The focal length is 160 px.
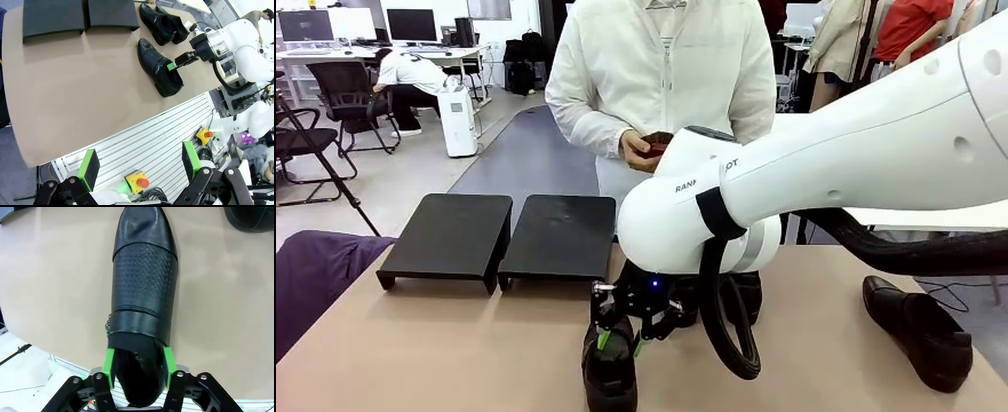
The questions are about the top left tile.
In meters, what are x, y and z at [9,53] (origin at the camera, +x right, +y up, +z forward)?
(-0.422, 0.168, 0.365)

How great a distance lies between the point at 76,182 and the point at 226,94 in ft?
9.53

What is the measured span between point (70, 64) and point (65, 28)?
0.12 m

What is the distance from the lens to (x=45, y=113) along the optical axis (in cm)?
40.1

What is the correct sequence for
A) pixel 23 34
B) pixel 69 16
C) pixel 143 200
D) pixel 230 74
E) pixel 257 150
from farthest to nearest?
pixel 230 74 → pixel 257 150 → pixel 143 200 → pixel 69 16 → pixel 23 34

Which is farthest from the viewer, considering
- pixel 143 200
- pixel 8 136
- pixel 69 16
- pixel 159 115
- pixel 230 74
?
pixel 230 74

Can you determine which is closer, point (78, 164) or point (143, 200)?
point (78, 164)

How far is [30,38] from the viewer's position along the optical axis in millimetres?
413

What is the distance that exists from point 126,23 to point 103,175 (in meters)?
0.61

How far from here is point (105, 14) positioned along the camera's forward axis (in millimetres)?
504

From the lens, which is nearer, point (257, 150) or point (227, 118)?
point (227, 118)

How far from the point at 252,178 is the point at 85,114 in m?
2.81

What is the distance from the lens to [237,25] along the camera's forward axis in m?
0.37

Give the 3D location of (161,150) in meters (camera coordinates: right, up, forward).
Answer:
(0.118, -0.224, 0.738)

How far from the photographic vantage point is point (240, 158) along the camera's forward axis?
205.8cm

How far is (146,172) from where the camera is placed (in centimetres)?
66.8

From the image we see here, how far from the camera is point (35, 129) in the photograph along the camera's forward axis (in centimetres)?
37.5

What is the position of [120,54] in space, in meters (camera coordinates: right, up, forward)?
(-0.065, 0.197, 0.586)

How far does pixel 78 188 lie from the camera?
88 millimetres

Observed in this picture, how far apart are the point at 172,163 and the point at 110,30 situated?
69.5cm

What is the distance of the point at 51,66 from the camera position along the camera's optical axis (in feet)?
1.44

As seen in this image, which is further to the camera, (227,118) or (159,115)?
(227,118)

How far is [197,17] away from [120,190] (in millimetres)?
3787
